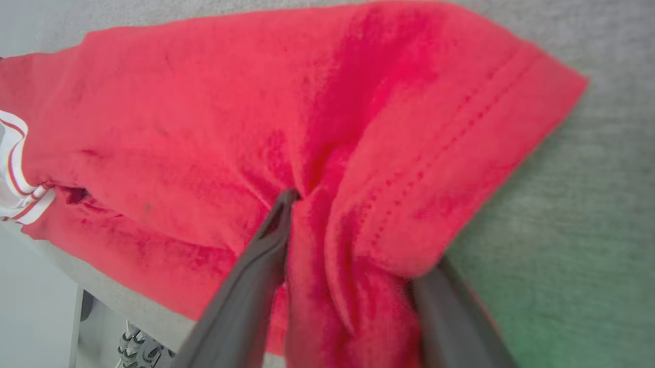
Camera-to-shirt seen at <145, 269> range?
Seen from the camera, the shirt seen at <145, 269> lies at a depth of 170 millimetres.

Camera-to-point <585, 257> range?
Seen from the camera, point <585, 257> lies at a depth of 68 millimetres.

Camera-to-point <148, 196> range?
Seen from the camera, point <148, 196> lies at a depth of 164 millimetres.

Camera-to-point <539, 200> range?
Seen from the camera, point <539, 200> lies at a depth of 73 millimetres.

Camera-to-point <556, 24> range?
Seen from the camera, point <556, 24> lies at a depth of 68 millimetres.

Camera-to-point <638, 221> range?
Seen from the camera, point <638, 221> lies at a depth of 61 millimetres.

